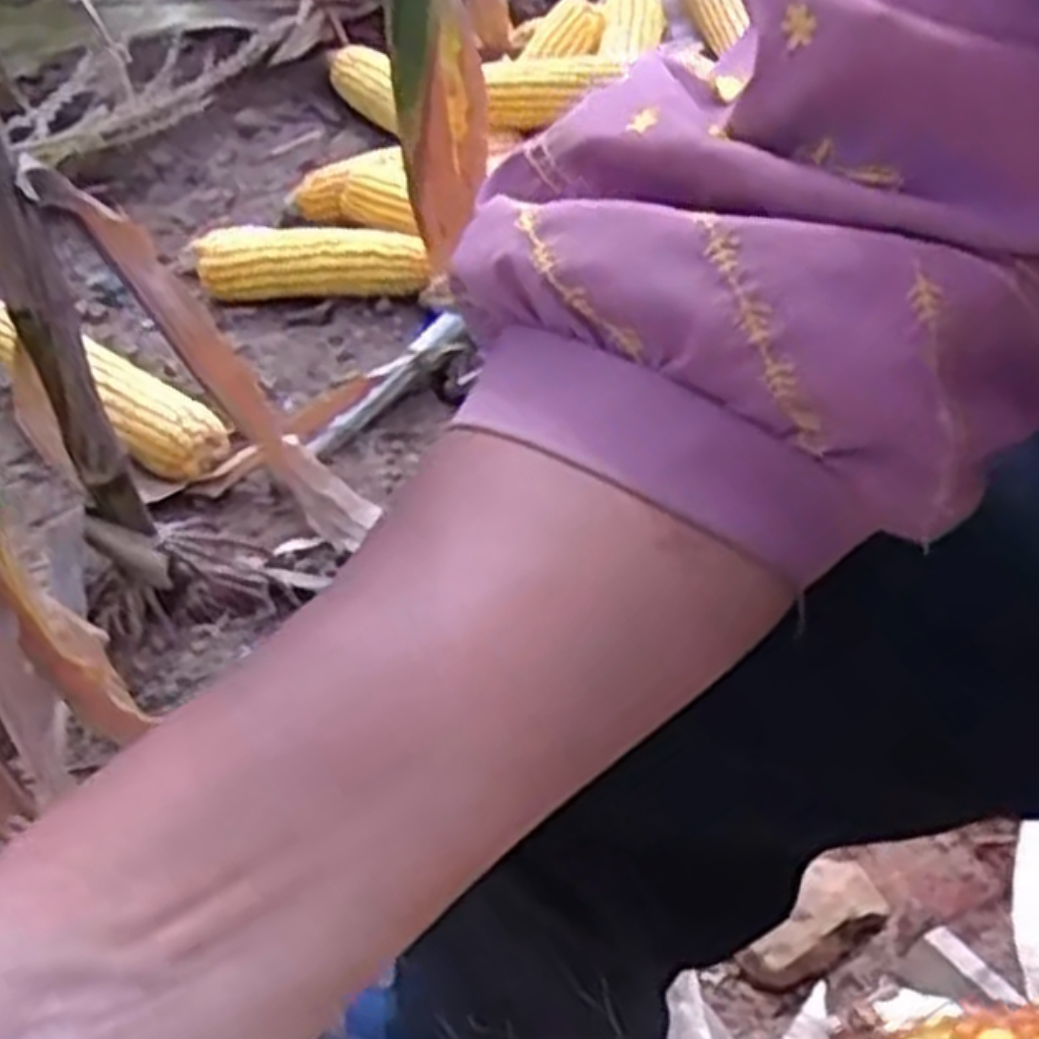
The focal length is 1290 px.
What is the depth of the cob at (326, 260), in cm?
105.0
